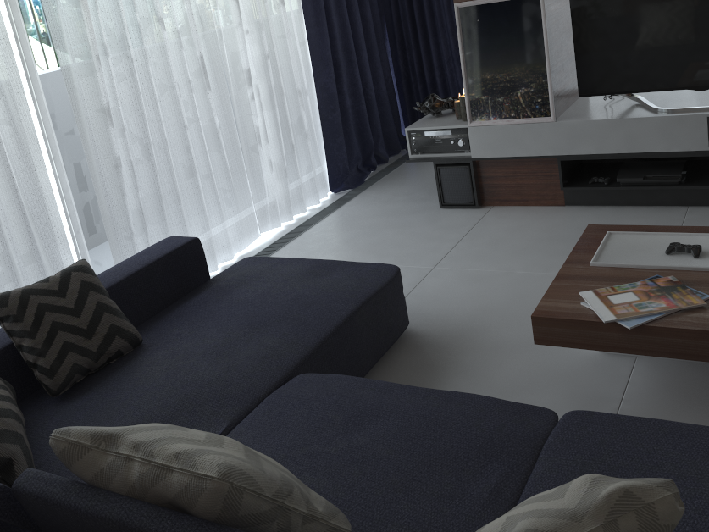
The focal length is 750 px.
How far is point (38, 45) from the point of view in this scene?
3.39m

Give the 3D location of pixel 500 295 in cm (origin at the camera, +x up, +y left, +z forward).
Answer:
(-12, -64, 336)

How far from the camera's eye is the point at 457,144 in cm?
442

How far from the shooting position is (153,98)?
12.3ft

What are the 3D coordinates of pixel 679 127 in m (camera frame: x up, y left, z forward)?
(0.69, -1.63, 3.74)

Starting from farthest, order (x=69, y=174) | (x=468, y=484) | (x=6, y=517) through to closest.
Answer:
(x=69, y=174)
(x=468, y=484)
(x=6, y=517)

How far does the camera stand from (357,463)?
1891mm

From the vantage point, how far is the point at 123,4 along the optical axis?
3562 millimetres

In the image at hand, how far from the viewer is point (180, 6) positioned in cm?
387

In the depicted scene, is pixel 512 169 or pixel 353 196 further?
pixel 353 196

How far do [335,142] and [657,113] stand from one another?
2.21m

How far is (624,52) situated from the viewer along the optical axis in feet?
12.8

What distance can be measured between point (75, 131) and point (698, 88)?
10.4ft

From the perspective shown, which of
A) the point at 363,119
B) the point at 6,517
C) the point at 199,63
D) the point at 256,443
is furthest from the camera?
the point at 363,119

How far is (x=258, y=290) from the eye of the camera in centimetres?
303

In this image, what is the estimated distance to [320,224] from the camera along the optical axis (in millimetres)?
4699

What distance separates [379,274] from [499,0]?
1.84m

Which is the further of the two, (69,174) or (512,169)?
(512,169)

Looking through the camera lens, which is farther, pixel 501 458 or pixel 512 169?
pixel 512 169

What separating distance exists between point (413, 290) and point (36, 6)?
7.30 feet

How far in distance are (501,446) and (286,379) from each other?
771 millimetres

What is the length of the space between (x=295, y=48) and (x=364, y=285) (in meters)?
2.43

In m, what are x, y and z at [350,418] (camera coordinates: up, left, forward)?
(-0.41, 0.01, 2.09)
